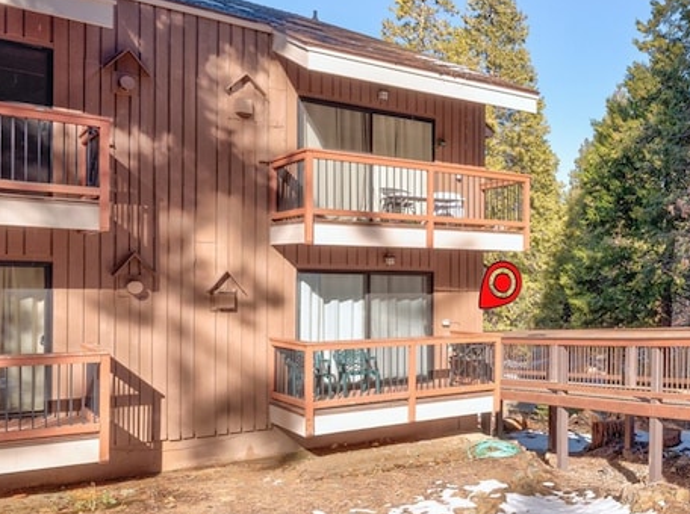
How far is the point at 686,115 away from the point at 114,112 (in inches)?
635

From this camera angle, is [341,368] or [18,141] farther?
[341,368]

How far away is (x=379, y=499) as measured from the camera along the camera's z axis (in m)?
8.10

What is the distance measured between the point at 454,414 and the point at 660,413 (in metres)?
3.09

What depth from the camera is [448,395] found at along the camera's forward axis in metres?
9.62

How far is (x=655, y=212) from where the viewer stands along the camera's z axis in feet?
57.6

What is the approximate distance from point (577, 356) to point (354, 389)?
14.1 feet

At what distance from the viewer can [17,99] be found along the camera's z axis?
743 centimetres

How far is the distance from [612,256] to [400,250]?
11.3 m

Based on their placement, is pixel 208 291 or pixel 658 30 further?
pixel 658 30

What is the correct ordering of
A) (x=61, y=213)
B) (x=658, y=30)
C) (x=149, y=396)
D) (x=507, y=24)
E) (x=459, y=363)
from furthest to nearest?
(x=507, y=24), (x=658, y=30), (x=459, y=363), (x=149, y=396), (x=61, y=213)

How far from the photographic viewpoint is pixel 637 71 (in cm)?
1942

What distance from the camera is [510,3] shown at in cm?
2539

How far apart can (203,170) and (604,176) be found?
50.8ft

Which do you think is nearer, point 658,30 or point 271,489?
point 271,489

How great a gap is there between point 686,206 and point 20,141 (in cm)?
1619

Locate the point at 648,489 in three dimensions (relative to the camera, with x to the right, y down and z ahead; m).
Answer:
(3.94, 3.01, 8.04)

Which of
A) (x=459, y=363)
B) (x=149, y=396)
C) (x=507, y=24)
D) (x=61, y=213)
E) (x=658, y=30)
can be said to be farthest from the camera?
(x=507, y=24)

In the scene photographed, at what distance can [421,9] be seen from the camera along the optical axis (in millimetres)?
24077

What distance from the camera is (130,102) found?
8.21 metres

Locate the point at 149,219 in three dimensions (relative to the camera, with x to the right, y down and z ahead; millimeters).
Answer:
(-2822, -537, 8364)

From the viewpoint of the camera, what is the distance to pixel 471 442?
36.0 ft

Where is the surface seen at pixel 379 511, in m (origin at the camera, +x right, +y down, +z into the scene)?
(0.42, 3.19, 7.64)
